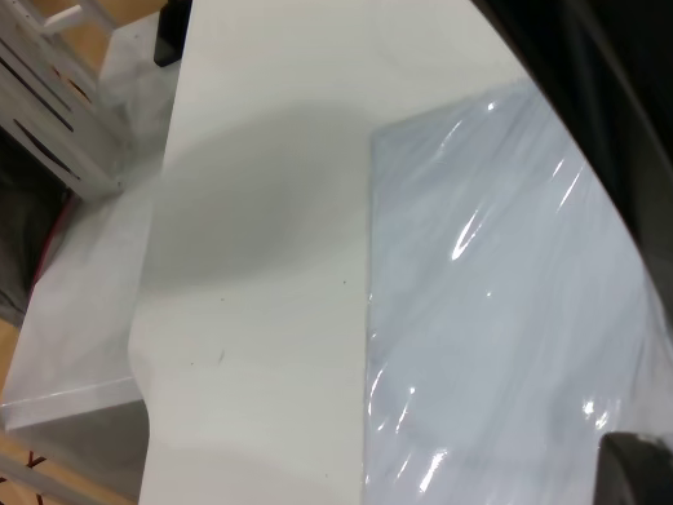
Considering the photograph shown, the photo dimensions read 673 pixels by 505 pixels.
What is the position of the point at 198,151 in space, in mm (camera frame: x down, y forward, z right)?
(-64, 503, -87)

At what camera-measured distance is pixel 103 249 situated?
977mm

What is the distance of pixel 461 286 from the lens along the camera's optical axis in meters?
0.339

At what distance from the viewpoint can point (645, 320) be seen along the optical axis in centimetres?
28.6

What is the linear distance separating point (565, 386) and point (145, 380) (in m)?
0.220

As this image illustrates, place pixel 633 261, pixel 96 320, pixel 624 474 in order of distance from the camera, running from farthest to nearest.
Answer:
1. pixel 96 320
2. pixel 633 261
3. pixel 624 474

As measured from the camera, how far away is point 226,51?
554 millimetres

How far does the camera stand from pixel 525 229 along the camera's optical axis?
1.108 ft

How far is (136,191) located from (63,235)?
117mm

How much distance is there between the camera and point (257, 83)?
1.680 feet

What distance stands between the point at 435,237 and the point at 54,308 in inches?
28.25

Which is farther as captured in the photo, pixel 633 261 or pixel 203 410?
pixel 203 410

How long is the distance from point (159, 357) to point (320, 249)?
0.102 metres

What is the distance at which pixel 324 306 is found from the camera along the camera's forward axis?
375 millimetres

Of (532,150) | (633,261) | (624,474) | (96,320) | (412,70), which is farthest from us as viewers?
(96,320)

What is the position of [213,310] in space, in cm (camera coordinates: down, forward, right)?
(3.0, 41.2, -6.4)

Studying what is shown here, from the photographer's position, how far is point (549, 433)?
281mm

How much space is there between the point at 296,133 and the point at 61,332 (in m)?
0.578

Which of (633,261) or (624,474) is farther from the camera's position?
(633,261)

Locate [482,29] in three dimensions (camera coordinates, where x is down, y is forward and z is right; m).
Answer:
(-0.122, 0.431, 0.079)

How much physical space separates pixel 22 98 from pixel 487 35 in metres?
0.658

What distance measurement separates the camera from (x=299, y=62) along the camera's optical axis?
1.649 feet

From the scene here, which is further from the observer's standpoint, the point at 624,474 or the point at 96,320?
the point at 96,320
